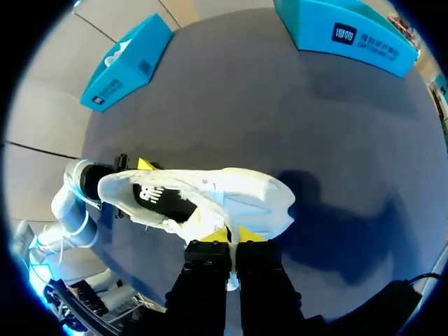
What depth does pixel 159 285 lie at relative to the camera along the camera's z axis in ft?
0.805

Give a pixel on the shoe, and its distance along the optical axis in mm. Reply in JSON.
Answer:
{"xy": [209, 192], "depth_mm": 140}

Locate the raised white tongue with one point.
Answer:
[209,221]

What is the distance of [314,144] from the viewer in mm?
200

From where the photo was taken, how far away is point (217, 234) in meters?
0.099

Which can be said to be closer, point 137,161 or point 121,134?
point 137,161

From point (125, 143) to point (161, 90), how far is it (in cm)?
17.3

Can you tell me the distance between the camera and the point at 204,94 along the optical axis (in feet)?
0.861

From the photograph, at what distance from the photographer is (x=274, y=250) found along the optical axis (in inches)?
3.09

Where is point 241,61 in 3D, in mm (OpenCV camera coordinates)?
(17, -236, 251)

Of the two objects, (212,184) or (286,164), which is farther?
(286,164)

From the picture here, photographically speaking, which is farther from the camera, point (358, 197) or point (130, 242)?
point (130, 242)

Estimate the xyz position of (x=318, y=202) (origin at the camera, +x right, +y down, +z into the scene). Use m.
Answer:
(0.125, 0.045, 0.190)

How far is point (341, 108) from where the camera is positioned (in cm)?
19.0

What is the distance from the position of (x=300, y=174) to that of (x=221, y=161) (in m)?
0.125

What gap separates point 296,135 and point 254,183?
0.407 feet

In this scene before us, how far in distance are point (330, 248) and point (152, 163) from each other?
367 millimetres

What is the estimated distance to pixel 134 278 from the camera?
271mm

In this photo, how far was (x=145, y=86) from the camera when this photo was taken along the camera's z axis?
1.085 feet
